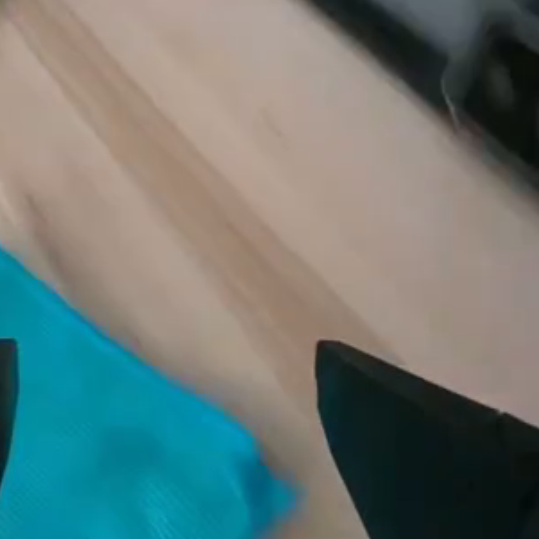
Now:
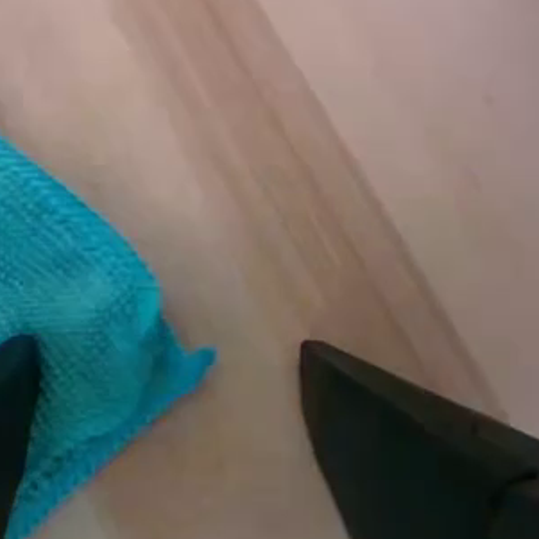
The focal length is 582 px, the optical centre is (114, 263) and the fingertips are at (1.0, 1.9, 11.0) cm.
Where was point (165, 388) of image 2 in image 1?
[272, 509]
